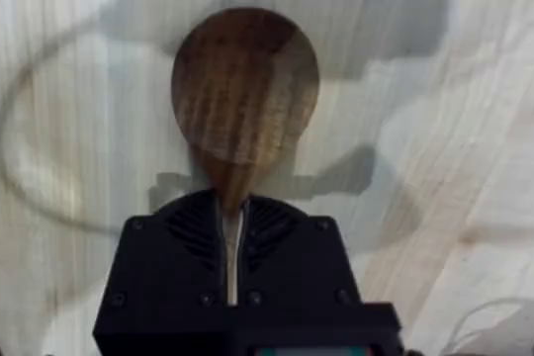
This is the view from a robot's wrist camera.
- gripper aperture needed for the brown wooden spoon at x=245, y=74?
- 7.7 centimeters
